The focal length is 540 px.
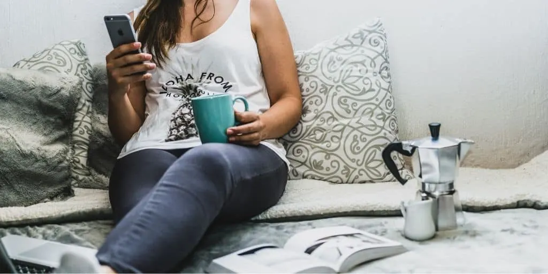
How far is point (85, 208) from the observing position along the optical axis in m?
1.13

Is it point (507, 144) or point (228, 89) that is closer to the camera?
point (228, 89)

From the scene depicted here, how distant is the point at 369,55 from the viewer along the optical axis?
4.73 feet

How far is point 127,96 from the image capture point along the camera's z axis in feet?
4.12

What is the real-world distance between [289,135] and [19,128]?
2.18 feet

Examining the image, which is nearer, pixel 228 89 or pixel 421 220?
pixel 421 220

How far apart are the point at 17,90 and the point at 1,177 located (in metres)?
0.21

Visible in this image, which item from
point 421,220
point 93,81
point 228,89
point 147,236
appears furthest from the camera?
point 93,81

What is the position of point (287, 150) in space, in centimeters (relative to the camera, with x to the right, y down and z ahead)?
(3, 4, 143)

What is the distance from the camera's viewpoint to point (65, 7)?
164 centimetres

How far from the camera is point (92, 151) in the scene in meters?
1.45

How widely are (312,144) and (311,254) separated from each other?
0.54 metres

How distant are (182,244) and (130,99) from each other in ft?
1.92

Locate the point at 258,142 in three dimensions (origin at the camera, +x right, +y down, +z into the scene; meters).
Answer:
(-0.03, 0.01, 1.08)

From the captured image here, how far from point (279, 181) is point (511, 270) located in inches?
18.7

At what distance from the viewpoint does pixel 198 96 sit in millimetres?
1240

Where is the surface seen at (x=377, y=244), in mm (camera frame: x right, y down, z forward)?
(169, 176, 880)

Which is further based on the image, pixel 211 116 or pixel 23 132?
pixel 23 132

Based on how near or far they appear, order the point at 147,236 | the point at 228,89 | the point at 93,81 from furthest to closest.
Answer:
1. the point at 93,81
2. the point at 228,89
3. the point at 147,236

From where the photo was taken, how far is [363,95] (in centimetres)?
140

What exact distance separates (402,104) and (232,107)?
2.38ft

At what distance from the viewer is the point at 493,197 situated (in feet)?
3.65

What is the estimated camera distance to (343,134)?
1380 millimetres
